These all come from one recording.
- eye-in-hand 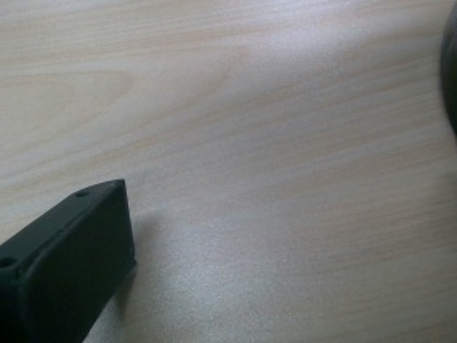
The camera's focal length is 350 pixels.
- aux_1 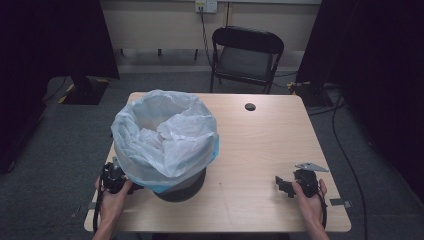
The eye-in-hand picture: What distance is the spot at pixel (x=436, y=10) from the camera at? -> 13.4cm
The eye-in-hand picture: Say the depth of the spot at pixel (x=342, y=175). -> 10.5cm
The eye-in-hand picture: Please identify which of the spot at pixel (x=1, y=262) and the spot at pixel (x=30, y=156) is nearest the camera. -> the spot at pixel (x=1, y=262)
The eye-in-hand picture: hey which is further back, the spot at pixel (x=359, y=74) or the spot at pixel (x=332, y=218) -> the spot at pixel (x=359, y=74)
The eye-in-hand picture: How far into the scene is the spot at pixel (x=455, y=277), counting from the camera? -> 8.9cm
